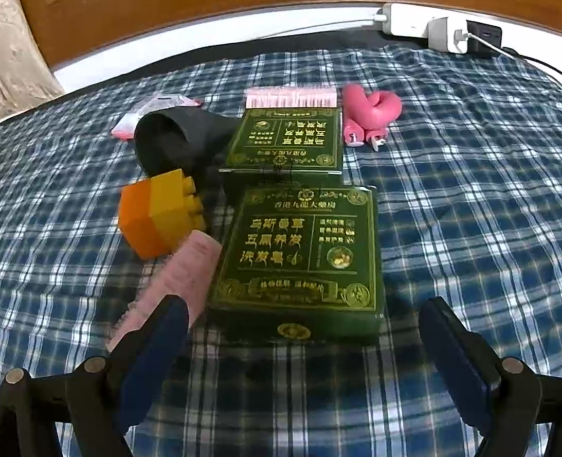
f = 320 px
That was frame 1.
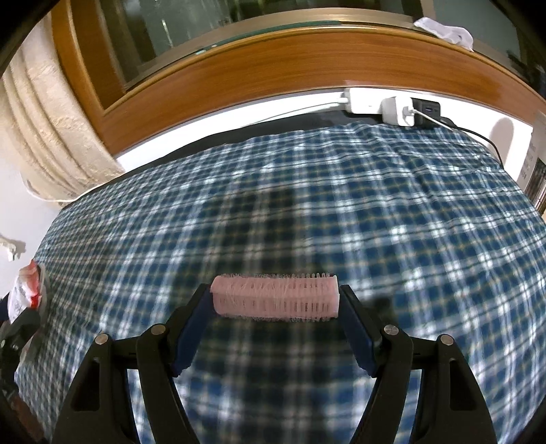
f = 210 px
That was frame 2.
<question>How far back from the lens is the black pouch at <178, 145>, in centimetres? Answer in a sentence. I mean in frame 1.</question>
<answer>Relative to the camera, the black pouch at <178, 145> sits at a depth of 19.0 centimeters.</answer>
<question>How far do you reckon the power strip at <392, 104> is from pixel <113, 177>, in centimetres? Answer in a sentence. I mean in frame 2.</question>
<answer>A string stretched from the power strip at <392, 104> to pixel <113, 177> would measure 62.0 centimeters.</answer>
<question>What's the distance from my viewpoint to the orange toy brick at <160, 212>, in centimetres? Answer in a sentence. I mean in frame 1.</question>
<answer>Along the camera's viewing axis, the orange toy brick at <160, 212> is 15.1 centimeters out.</answer>
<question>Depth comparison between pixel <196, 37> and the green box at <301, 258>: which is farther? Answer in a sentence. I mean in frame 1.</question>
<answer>Out of pixel <196, 37> and the green box at <301, 258>, the one further from the camera is pixel <196, 37>.</answer>
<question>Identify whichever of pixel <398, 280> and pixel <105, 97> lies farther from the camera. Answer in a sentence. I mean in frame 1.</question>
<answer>Depth comparison of pixel <398, 280> and pixel <105, 97>: the farther is pixel <105, 97>.</answer>
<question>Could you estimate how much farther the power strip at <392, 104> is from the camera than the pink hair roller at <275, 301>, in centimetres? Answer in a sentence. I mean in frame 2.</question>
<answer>The additional distance from the camera to the power strip at <392, 104>, beyond the pink hair roller at <275, 301>, is 11.6 centimeters.</answer>
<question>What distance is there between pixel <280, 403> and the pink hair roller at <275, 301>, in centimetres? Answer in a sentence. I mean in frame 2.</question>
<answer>The distance separating pixel <280, 403> and the pink hair roller at <275, 301> is roughly 6.2 centimeters.</answer>
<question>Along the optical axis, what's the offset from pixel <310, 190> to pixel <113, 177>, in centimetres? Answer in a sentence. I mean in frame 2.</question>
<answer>From the camera, pixel <113, 177> is more distant than pixel <310, 190> by 22.1 centimeters.</answer>
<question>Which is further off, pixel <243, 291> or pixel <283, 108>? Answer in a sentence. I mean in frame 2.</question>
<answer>Of the pair pixel <243, 291> and pixel <283, 108>, the one farther out is pixel <283, 108>.</answer>
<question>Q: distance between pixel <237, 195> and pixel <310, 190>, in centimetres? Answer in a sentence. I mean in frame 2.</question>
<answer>Measured point to point, pixel <237, 195> and pixel <310, 190> are 7.6 centimeters apart.</answer>
